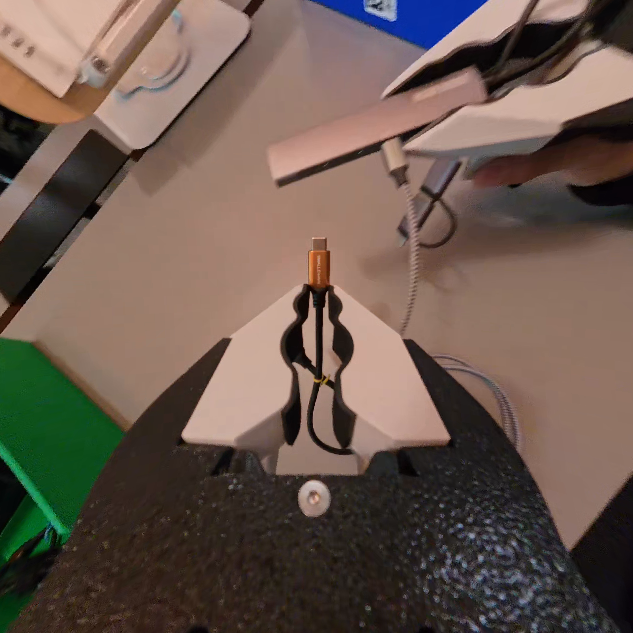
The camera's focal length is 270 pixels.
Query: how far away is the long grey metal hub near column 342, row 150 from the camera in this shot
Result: 130 millimetres
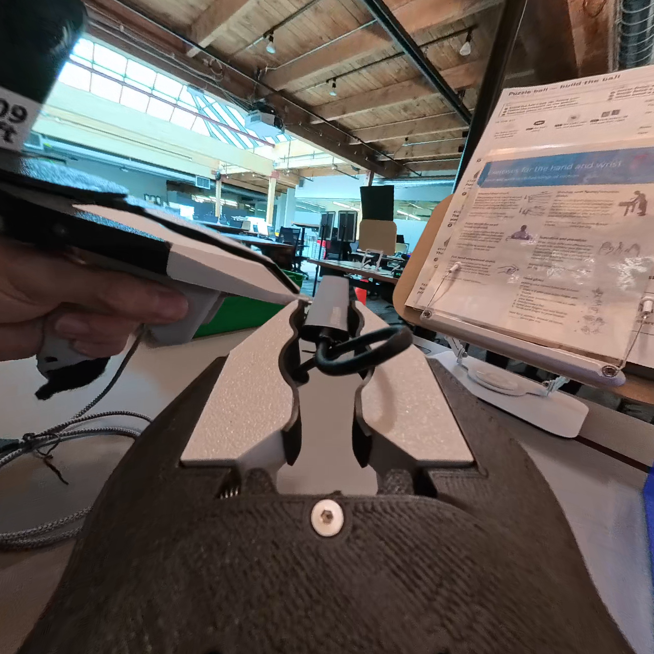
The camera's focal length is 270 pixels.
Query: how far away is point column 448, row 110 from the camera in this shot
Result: 4996 millimetres
